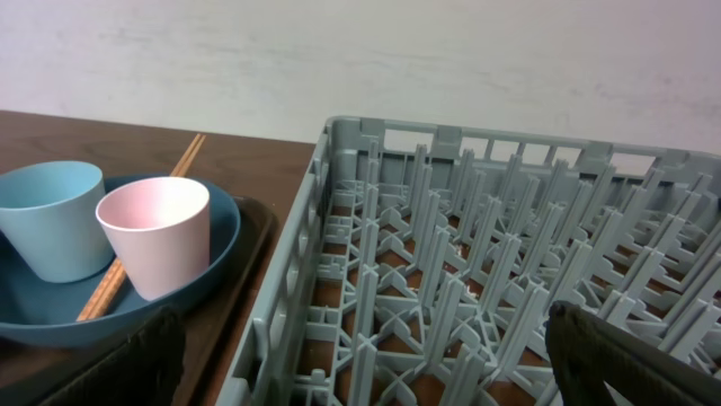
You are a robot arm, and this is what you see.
Prompt: which one's farther from the fingertips, the brown serving tray at (24, 359) or the light blue cup?
1) the light blue cup
2) the brown serving tray
Response: 1

Prompt: To line up with the large round blue plate at (41, 305), should the gripper head left or head right?
1) right
2) left
Response: 2

Prompt: To get the large round blue plate at (41, 305) to the light blue cup, which way does it have to go in the frame: down or up?
1) up
2) down
Response: 1

